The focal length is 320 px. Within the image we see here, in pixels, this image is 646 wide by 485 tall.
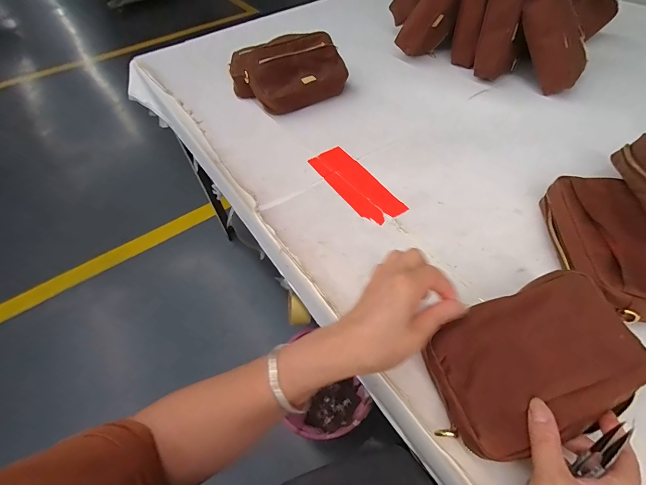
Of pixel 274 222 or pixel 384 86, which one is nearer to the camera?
pixel 274 222

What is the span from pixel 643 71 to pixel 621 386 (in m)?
0.918

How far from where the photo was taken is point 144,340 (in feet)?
5.298

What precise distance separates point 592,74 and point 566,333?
89.7cm

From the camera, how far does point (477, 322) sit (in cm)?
30.9

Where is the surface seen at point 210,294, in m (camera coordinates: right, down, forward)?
(-0.544, 0.247, 1.595)

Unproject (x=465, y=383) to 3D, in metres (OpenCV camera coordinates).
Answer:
(0.128, 0.126, 0.288)

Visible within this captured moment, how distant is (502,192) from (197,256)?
134.7 cm

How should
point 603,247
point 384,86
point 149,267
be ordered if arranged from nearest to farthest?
point 603,247
point 384,86
point 149,267

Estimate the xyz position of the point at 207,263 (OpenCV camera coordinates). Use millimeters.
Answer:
(-534, 95, 1523)

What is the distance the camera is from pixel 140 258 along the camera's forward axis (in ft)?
4.932

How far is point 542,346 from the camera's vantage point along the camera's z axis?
29.3 cm

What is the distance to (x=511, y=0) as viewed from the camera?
1.902 feet

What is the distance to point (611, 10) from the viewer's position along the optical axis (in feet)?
2.357

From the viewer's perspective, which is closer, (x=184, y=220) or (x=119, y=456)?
(x=119, y=456)

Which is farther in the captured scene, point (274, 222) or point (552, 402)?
point (274, 222)

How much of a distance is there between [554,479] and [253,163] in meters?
0.535

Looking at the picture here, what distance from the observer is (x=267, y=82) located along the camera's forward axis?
2.073 feet

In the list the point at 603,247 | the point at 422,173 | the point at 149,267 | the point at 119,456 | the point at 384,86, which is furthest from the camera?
the point at 149,267

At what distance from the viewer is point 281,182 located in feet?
1.749

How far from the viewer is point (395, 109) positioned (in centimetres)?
60.7

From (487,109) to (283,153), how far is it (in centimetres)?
43.3

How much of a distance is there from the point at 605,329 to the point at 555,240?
0.153 meters
